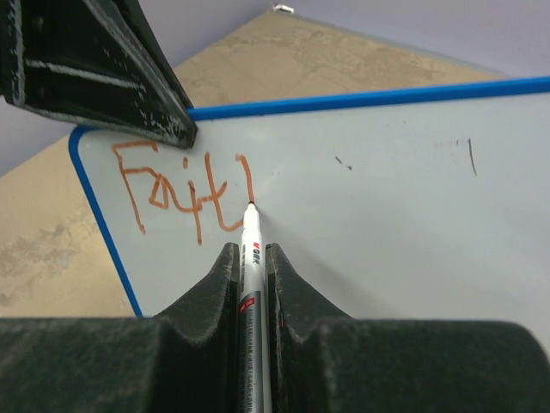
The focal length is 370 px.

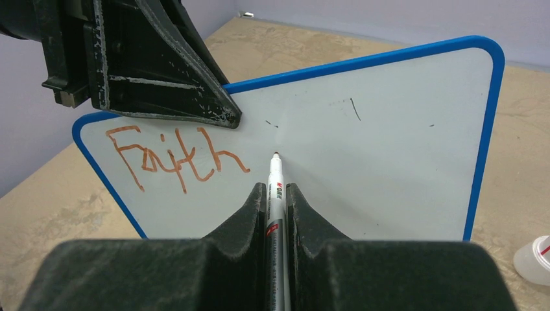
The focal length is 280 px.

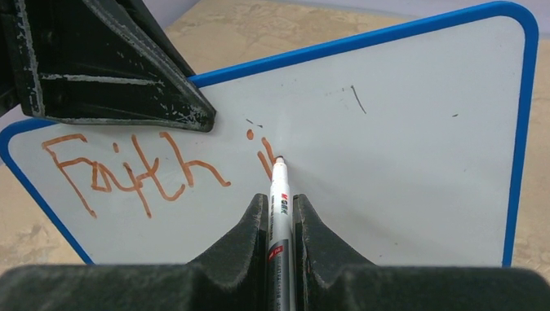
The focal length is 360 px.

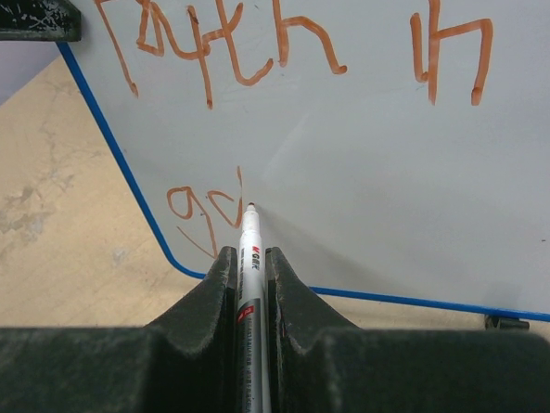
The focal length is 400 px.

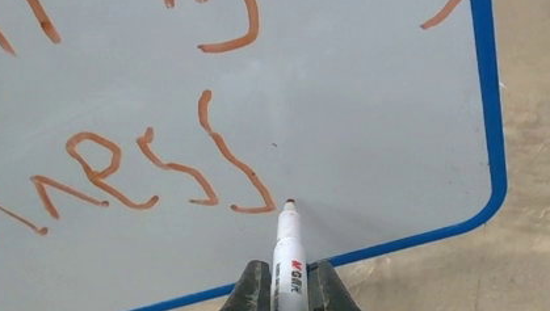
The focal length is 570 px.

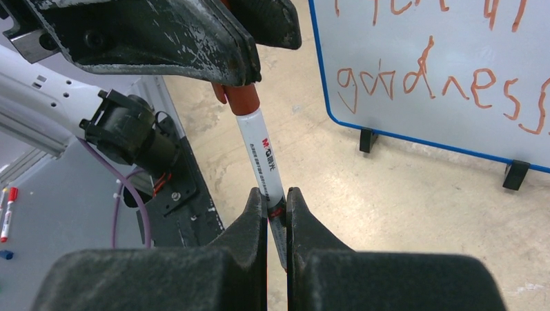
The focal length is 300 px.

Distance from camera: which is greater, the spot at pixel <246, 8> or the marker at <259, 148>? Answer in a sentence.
The marker at <259, 148> is the more distant one.
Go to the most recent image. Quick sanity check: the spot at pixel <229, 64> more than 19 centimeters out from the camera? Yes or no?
No.
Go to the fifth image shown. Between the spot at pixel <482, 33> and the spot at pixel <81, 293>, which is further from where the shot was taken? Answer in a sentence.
The spot at pixel <81, 293> is the farther one.
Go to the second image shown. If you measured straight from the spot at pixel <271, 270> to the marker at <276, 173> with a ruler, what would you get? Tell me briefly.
About 7.6 centimeters.
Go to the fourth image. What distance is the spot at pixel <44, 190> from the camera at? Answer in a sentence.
The camera is 39.8 centimeters from the spot at pixel <44, 190>.
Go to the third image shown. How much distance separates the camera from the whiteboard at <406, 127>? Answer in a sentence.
The camera is 19.4 centimeters from the whiteboard at <406, 127>.
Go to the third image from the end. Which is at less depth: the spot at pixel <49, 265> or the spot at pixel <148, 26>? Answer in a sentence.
The spot at pixel <148, 26> is nearer the lens.
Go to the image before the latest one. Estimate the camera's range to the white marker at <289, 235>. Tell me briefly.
Depth: 17.6 centimeters.
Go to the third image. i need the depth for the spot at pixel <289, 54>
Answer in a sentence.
It's roughly 17.9 centimeters from the lens.
